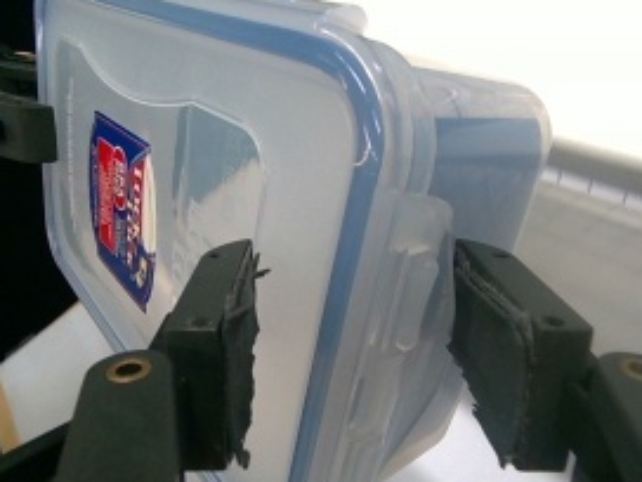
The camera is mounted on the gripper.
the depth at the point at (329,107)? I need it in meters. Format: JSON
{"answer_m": 0.100}
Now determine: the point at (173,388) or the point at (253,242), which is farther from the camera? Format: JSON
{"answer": "point at (253,242)"}
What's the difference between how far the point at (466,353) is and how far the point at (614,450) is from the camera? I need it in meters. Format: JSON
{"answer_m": 0.037}
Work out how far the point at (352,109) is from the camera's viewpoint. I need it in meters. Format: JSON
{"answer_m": 0.094}
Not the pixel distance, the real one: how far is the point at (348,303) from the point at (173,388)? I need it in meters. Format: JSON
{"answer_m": 0.047}
